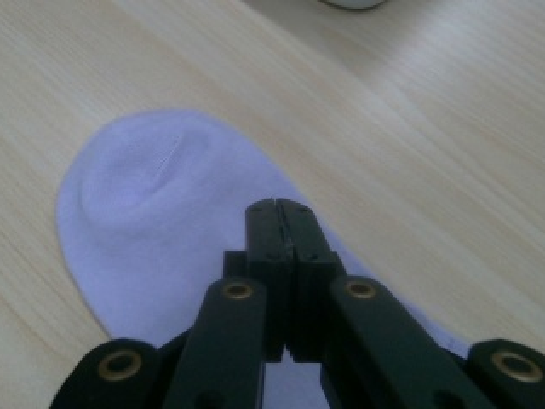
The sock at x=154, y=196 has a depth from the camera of 131 mm.
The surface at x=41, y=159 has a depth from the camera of 139 mm.
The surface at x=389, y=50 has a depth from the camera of 194 mm.
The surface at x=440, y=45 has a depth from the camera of 202 mm.
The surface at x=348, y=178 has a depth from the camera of 160 mm.
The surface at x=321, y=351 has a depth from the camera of 74 mm.
